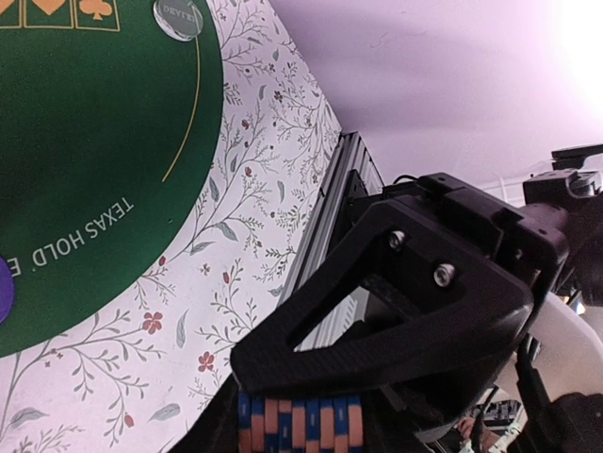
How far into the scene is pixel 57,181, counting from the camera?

Approx. 0.168 m.

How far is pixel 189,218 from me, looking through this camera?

Approx. 0.264 m.

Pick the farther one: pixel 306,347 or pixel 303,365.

Pixel 306,347.

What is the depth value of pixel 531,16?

Approx. 0.371 m.

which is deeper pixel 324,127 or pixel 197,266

Pixel 324,127.

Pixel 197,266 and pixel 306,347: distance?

Approx. 0.181 m.

